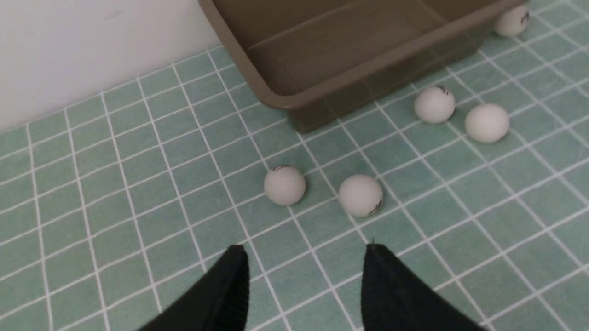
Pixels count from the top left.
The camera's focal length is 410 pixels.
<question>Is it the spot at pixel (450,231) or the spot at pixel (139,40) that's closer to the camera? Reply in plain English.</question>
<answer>Should be the spot at pixel (450,231).</answer>
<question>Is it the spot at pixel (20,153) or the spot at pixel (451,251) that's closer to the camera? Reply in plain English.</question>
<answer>Should be the spot at pixel (451,251).</answer>
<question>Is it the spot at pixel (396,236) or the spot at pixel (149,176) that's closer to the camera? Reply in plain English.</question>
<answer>Should be the spot at pixel (396,236).</answer>
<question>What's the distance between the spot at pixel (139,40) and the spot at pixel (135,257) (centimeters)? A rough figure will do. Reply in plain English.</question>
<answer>Close to 27 cm.</answer>
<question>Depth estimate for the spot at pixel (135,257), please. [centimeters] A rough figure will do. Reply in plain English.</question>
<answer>The camera is 39 cm from the spot at pixel (135,257).</answer>
